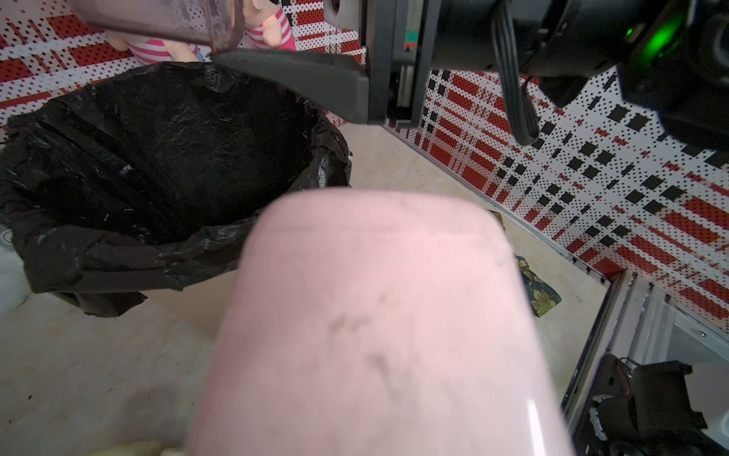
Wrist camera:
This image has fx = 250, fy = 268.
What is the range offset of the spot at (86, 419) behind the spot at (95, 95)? Around 9.0cm.
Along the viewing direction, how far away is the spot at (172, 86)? Around 27.0cm.
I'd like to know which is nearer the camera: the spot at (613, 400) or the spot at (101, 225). The spot at (101, 225).
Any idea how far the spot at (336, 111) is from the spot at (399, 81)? Around 3.2cm.
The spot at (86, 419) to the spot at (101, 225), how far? Around 27.7cm.
